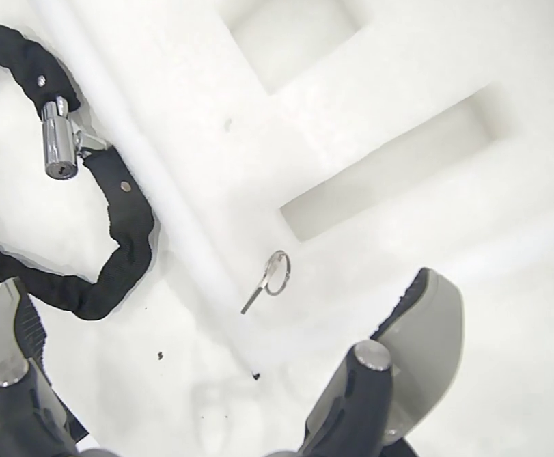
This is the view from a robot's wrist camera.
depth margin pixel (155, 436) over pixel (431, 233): 8.2 centimeters
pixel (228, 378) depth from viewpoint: 23.2 centimeters
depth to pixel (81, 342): 24.5 centimeters
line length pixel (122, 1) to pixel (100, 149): 8.4 centimeters
